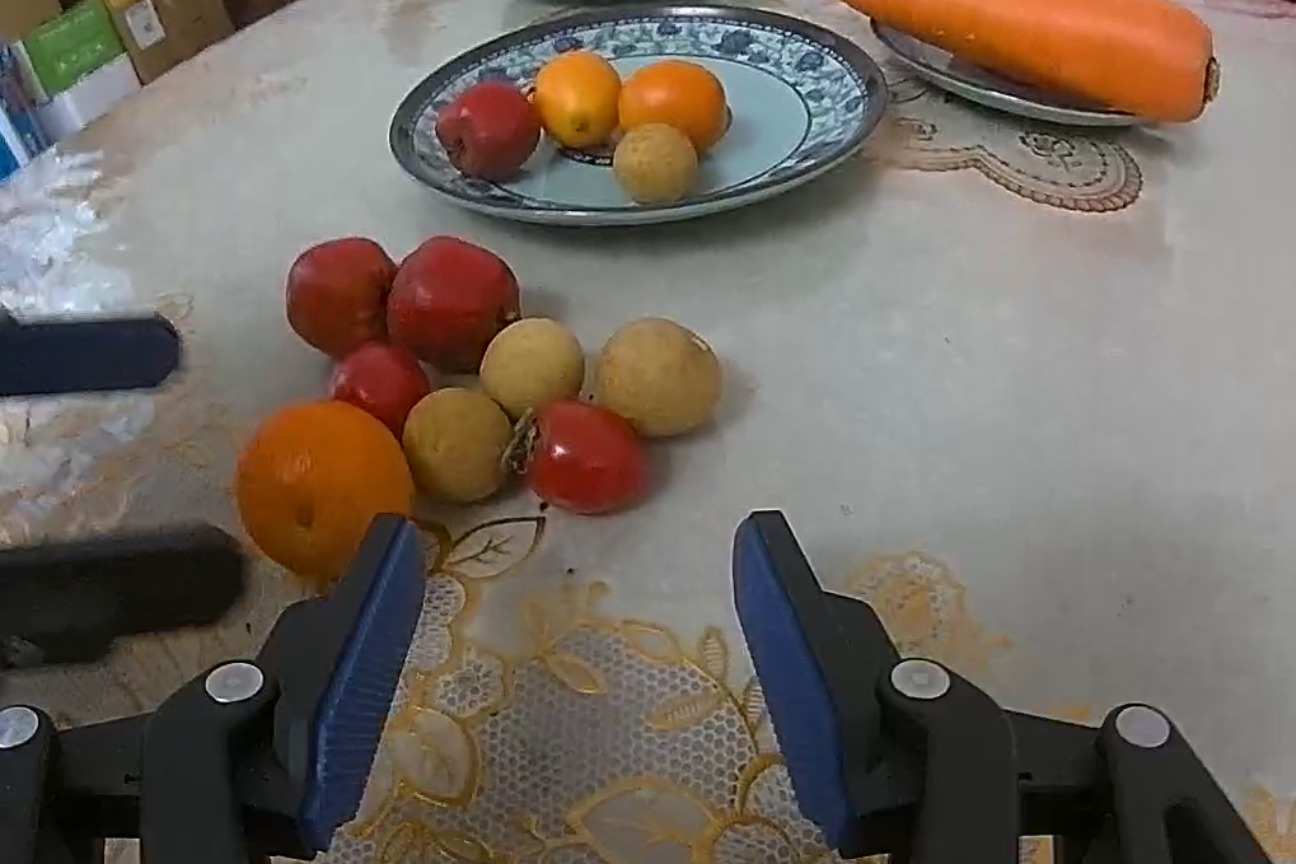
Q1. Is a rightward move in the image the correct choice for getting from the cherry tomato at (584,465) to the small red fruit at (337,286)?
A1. No

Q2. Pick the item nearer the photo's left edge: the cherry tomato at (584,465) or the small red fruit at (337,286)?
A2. The small red fruit

